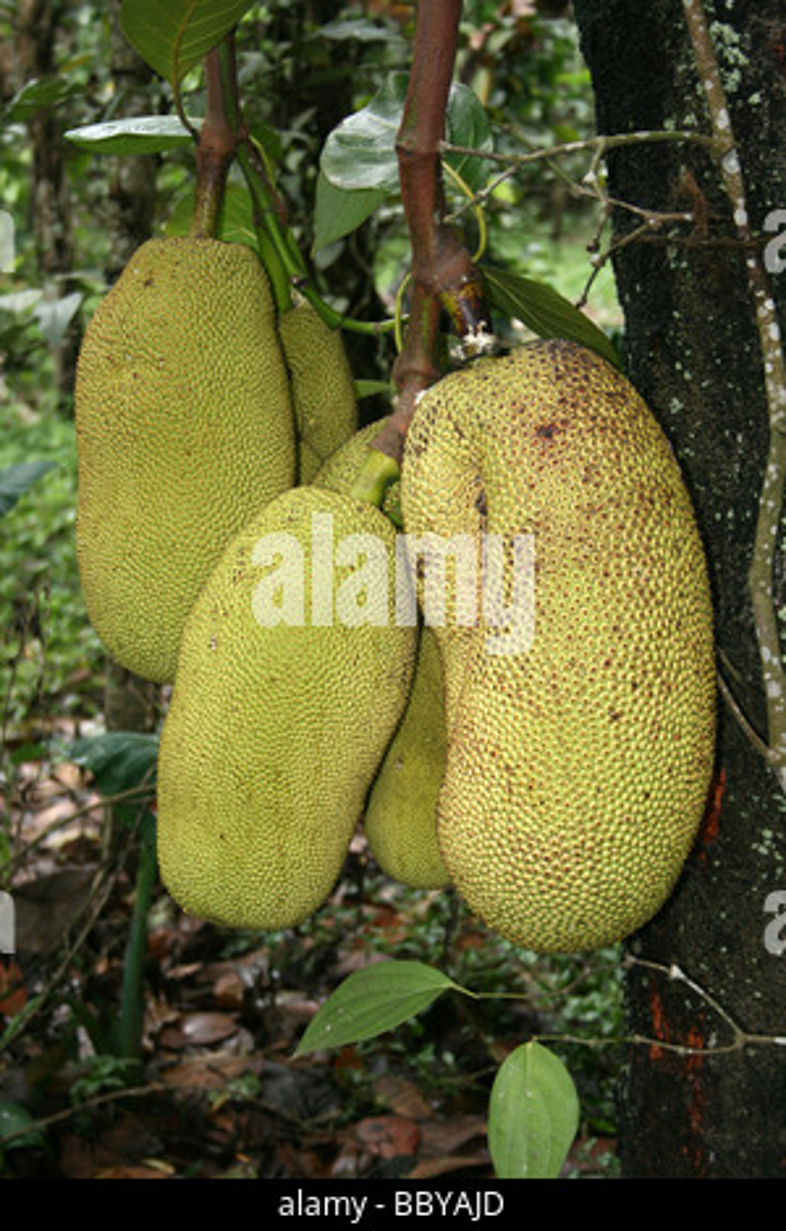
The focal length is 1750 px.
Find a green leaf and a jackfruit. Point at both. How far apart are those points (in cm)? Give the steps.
Green leaf: at (381, 132), depth ≈ 130.2 cm
Jackfruit: at (585, 656), depth ≈ 106.9 cm
Offset in the image plane ≈ 40.6 cm
Depth offset = 130.2 − 106.9 = 23.3 cm
Total distance = √(offset in the image plane² + depth offset²) = √(40.6² + 23.3²) = 46.8 cm
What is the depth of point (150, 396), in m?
1.30
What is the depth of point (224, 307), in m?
1.33
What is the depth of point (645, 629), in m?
1.07
